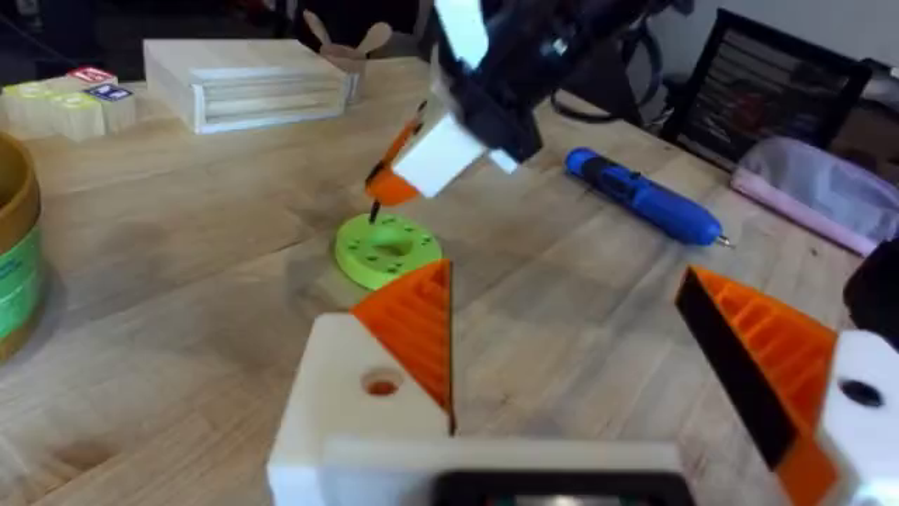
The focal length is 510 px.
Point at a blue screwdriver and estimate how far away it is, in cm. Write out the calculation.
Pixel: (646, 200)
Edge pixels: (567, 158), (728, 243)
Span in the image = √((728 − 567)² + (243 − 158)²) = 182 px
True span ≈ 23.3 cm
Distance from the camera = focal length × true span ÷ span in the image = 510 × 23.3 ÷ 182 = 65.3 cm
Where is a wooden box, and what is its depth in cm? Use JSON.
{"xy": [247, 78], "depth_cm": 55.9}
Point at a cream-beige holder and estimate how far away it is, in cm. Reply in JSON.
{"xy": [337, 66], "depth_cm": 64.6}
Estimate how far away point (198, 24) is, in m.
2.832
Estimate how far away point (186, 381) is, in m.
0.305
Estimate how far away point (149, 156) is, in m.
0.473
